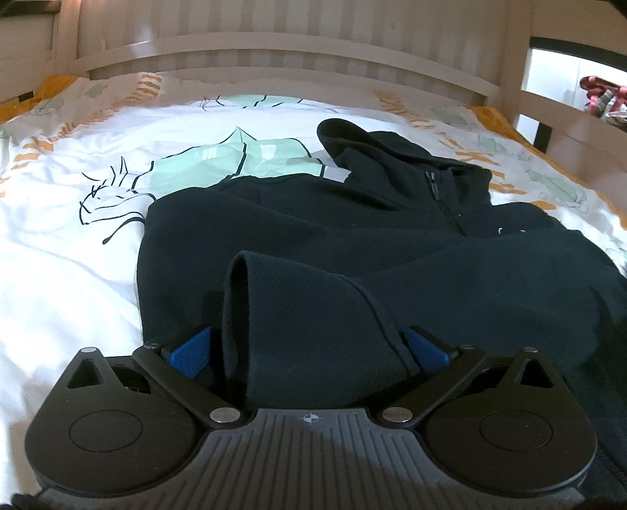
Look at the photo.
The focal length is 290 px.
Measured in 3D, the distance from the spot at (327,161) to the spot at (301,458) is 34.1 cm.
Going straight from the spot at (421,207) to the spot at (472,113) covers 95.3 cm.
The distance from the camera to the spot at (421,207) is 25.2 cm.
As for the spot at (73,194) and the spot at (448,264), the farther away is the spot at (73,194).
